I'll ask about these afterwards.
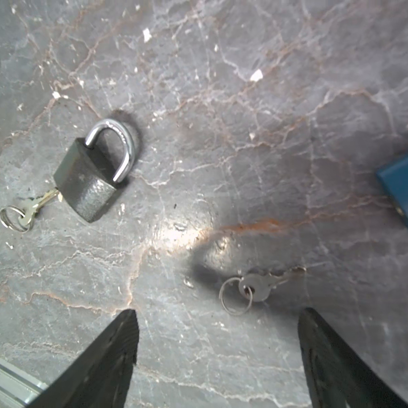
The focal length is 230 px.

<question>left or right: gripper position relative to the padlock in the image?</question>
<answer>right</answer>
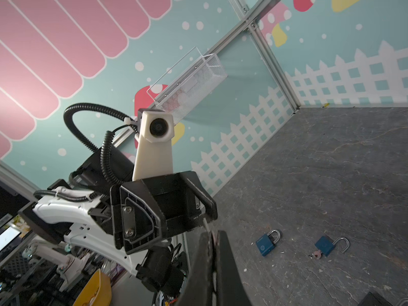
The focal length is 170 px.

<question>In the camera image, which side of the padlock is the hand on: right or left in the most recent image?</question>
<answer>left</answer>
